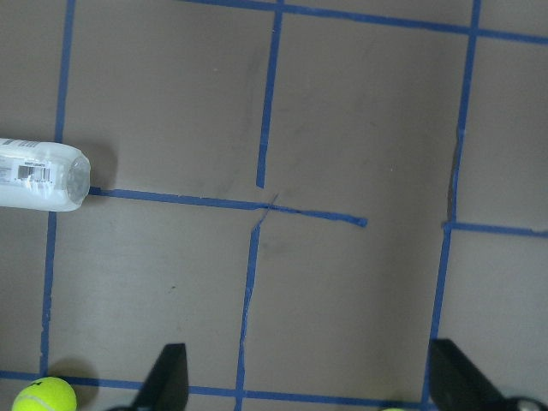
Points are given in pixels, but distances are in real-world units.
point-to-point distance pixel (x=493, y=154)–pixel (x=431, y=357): 42.8 cm
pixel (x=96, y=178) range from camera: 47.9 cm
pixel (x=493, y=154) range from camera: 49.2 cm
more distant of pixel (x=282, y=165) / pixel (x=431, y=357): pixel (x=282, y=165)
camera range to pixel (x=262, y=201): 48.8 cm
